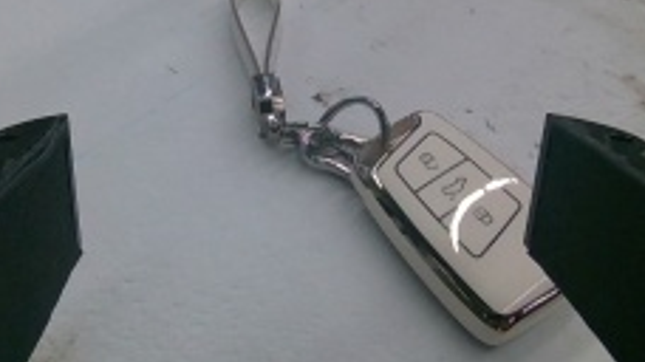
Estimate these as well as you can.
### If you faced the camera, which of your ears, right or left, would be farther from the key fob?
Right.

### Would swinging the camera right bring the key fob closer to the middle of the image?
Yes.

